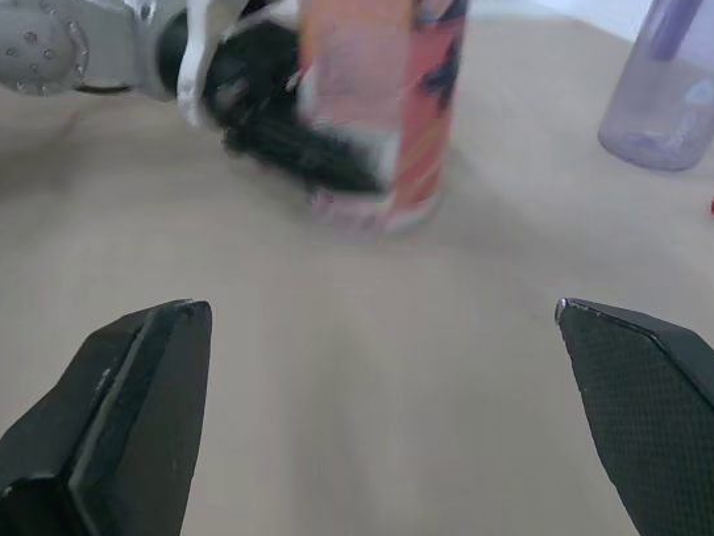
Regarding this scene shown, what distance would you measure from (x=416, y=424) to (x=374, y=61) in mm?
137

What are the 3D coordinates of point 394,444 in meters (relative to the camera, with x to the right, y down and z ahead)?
(0.011, 0.054, 0.157)

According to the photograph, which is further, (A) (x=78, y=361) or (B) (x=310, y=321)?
(B) (x=310, y=321)

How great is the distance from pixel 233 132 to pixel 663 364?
21.3cm

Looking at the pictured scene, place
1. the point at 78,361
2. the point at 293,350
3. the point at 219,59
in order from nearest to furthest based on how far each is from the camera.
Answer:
1. the point at 78,361
2. the point at 293,350
3. the point at 219,59

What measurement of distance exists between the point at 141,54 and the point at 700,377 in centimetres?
28.2

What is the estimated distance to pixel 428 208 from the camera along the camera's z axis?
0.256 m

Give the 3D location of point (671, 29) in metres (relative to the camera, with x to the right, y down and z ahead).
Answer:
(0.182, -0.138, 0.303)

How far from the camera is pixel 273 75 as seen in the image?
238 millimetres

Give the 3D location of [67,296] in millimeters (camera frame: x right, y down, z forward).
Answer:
(-109, 11, 189)

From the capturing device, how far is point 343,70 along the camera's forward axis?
0.208 meters

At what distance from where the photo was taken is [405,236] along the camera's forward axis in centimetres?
24.3

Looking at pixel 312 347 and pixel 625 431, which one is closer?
pixel 625 431

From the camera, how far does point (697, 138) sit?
1.077 feet

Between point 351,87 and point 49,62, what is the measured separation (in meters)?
0.161

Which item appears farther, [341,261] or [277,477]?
[341,261]

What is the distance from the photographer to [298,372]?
17.4 cm

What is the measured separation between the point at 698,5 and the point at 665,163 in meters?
0.091

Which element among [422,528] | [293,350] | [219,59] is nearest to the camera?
[422,528]

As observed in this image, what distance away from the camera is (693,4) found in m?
0.290

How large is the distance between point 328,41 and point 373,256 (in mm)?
90

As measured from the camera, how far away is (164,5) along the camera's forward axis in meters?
0.251

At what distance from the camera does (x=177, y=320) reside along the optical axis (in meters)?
0.079
